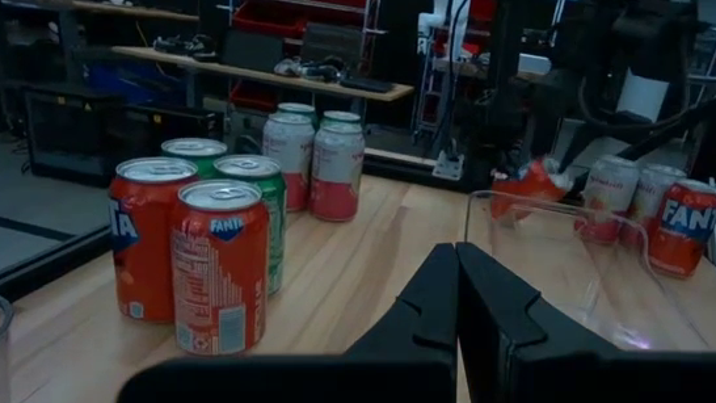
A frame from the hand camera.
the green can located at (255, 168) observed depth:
0.350 metres.
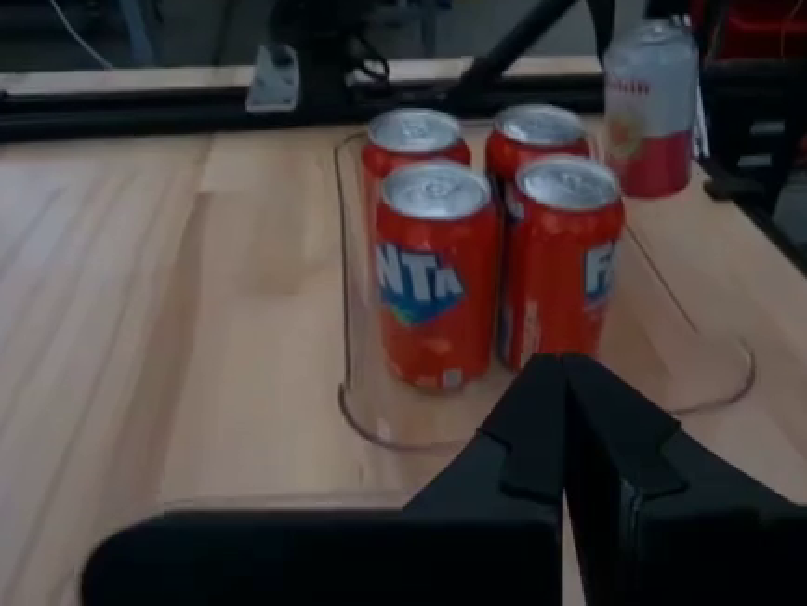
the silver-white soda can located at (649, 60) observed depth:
0.409 metres.
